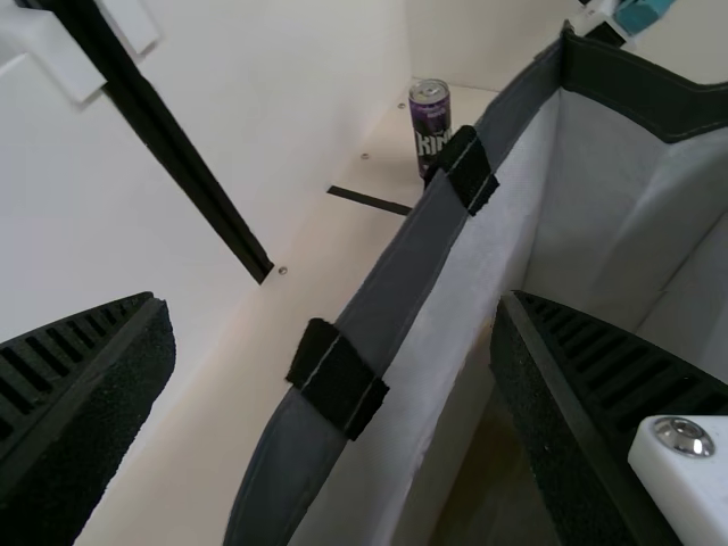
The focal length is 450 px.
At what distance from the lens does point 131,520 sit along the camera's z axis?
52.8 centimetres

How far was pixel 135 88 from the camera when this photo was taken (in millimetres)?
422

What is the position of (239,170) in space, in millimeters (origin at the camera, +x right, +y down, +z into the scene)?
(-159, -123, 567)

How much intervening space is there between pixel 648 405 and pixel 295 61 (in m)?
0.614

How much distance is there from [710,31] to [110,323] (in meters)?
0.758

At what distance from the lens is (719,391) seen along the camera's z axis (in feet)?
0.239

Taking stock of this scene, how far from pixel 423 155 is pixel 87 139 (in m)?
0.442

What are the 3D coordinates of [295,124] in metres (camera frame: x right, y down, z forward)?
(-0.098, -0.202, 0.632)

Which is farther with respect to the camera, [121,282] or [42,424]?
[121,282]

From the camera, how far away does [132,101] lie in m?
0.423

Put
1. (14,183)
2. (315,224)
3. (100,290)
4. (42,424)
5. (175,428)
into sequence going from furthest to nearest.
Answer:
(315,224) → (175,428) → (100,290) → (14,183) → (42,424)

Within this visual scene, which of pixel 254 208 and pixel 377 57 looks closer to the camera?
pixel 254 208

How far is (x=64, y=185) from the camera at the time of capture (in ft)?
1.295

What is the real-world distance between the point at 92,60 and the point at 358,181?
0.431 metres

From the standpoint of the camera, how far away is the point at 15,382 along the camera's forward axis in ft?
0.253

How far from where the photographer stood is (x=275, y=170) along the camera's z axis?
2.054 feet

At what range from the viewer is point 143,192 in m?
0.464

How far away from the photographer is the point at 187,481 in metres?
0.539

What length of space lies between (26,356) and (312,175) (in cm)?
64.1

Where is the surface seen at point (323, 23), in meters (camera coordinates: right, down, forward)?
(-0.056, -0.339, 0.615)

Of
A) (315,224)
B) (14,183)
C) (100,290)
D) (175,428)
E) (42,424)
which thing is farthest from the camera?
(315,224)

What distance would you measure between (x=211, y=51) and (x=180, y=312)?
30.8 centimetres

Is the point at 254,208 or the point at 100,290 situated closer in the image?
the point at 100,290
